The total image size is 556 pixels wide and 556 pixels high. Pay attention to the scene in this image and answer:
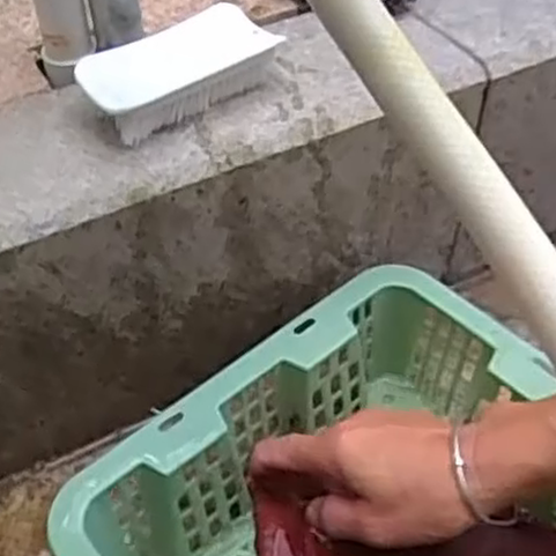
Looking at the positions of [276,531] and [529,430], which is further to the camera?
[276,531]

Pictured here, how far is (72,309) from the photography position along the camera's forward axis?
46.4 cm

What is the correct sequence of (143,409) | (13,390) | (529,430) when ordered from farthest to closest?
(143,409), (13,390), (529,430)

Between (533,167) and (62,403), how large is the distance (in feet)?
1.192

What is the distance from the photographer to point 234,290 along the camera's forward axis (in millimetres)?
531

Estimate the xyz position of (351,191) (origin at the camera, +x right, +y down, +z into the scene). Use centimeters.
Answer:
(4.6, -5.5, 52.2)

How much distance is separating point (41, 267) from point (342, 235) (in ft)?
0.681

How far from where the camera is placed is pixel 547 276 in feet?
0.775

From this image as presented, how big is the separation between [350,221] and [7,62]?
249mm

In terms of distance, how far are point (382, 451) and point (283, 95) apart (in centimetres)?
20.9

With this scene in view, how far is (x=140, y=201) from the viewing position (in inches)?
17.20

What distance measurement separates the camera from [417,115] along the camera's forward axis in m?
0.238

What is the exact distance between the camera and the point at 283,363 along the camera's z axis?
1.681 ft

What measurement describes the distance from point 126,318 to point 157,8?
221mm

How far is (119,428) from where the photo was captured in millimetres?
560

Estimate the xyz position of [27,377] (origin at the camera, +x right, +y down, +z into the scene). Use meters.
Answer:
(-0.149, 0.059, 0.484)

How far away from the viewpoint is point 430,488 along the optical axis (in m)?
0.455

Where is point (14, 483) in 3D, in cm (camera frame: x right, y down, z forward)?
(-17.2, 13.3, 53.9)

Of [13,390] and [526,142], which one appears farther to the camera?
[526,142]

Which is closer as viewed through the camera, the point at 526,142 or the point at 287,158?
the point at 287,158

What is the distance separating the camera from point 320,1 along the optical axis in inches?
9.31

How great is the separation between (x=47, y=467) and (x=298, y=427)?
0.546 ft

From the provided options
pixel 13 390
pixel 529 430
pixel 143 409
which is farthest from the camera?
pixel 143 409
